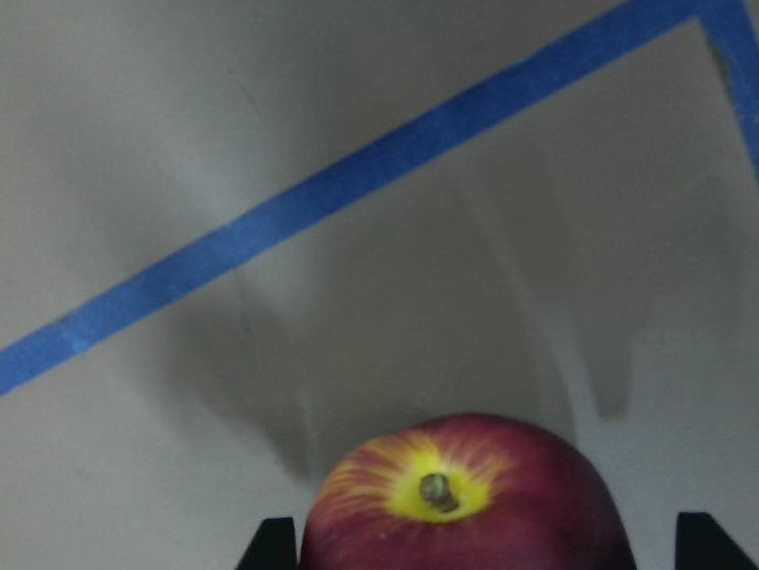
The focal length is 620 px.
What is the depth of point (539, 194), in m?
0.151
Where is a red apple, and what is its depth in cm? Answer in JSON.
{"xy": [461, 518], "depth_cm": 12.7}
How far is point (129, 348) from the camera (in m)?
0.157
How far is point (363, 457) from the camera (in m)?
0.147
